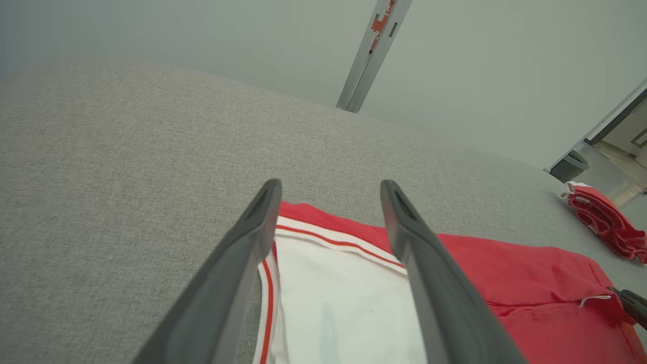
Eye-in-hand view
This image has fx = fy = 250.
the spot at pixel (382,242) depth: 224 millimetres
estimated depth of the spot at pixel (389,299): 187 millimetres
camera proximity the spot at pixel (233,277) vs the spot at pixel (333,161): The spot at pixel (233,277)
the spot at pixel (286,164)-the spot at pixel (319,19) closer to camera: The spot at pixel (286,164)
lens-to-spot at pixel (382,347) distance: 167 millimetres
